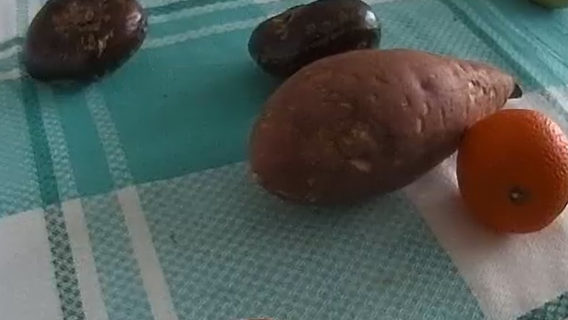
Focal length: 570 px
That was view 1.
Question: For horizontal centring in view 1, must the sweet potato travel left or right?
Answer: left

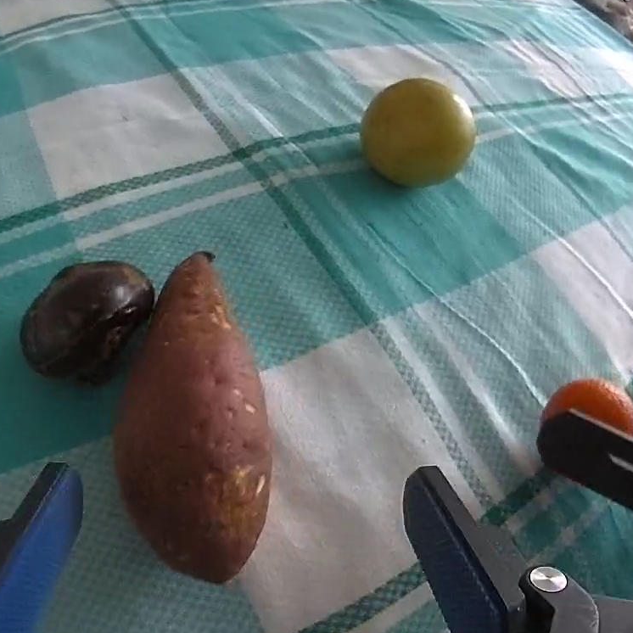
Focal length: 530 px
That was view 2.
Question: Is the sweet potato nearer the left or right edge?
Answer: left

